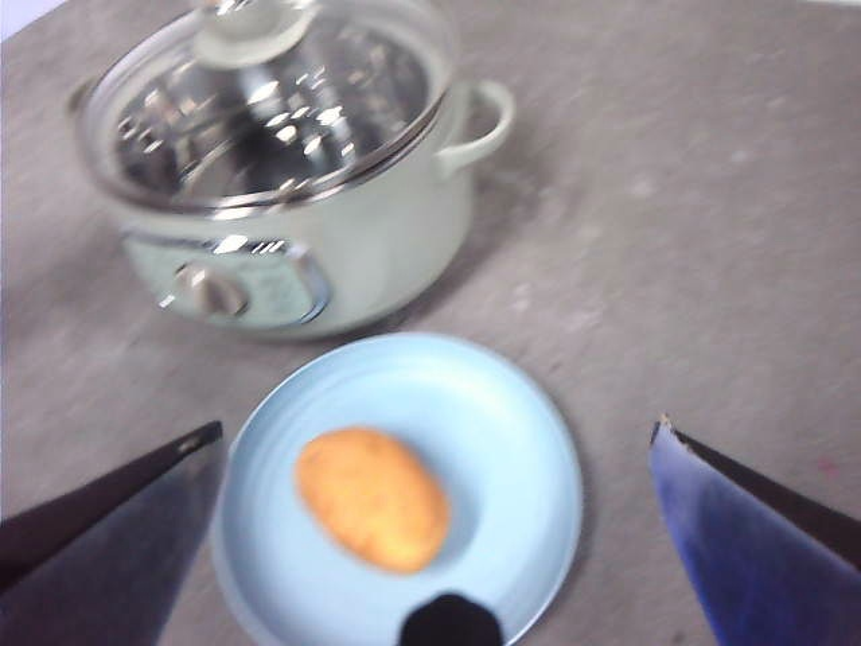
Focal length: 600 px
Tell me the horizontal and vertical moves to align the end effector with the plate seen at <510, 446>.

right 42 millimeters, down 129 millimeters

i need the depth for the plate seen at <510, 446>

363 millimeters

